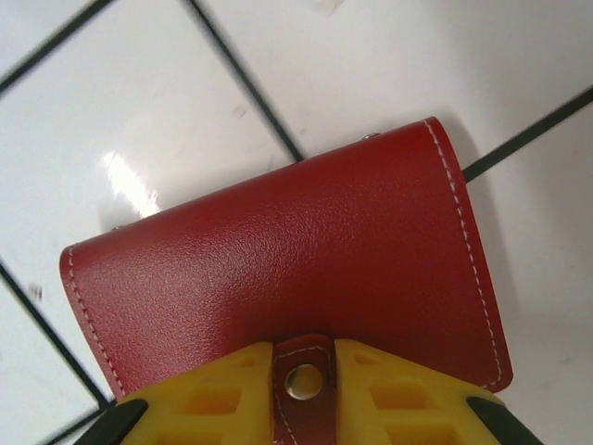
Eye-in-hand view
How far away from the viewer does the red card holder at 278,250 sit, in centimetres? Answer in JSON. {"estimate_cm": 9.2}
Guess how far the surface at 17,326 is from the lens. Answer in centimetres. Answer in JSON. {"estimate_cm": 12.1}
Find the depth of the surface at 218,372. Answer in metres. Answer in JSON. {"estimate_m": 0.074}
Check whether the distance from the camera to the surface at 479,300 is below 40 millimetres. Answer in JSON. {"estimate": false}
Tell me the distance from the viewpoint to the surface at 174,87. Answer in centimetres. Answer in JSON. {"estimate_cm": 10.6}
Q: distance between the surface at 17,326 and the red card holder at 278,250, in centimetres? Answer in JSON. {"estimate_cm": 9.8}
